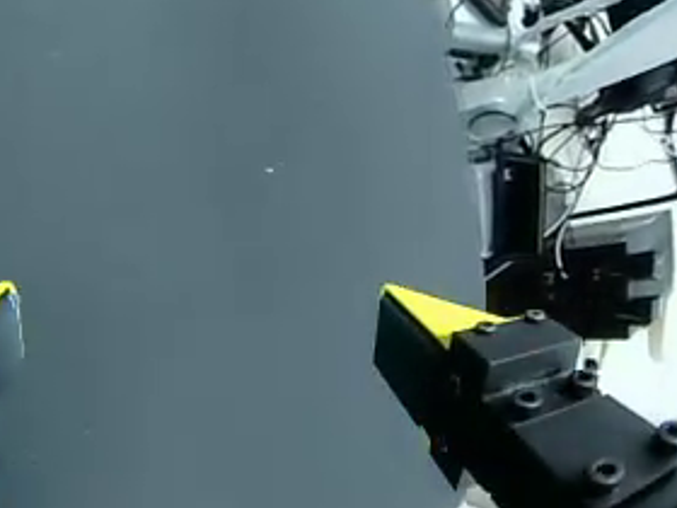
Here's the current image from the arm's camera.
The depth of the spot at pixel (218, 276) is 14.0 inches.
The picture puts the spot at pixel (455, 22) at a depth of 46.7 inches.
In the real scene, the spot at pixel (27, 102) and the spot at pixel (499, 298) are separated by 58.2 inches, point to point.
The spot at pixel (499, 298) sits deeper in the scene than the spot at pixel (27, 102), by 50.3 inches.
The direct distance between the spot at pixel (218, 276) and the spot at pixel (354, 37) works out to 9.5 inches.
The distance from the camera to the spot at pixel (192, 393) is 13.6 inches.
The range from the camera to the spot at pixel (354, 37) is 16.8 inches.
